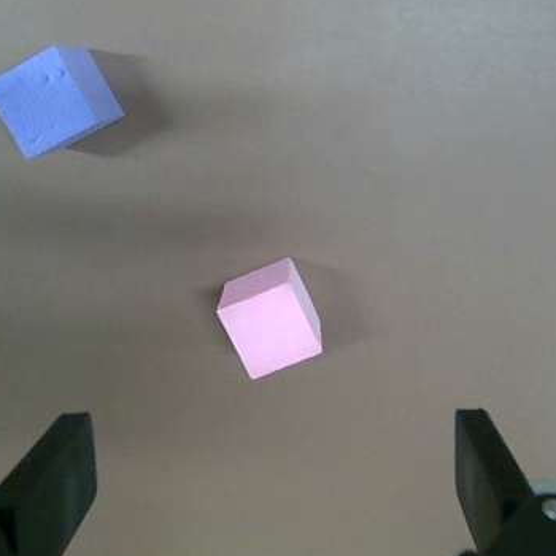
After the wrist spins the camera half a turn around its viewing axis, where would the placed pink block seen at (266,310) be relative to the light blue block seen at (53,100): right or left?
left
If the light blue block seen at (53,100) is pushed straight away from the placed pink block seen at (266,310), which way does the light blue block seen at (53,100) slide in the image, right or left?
left
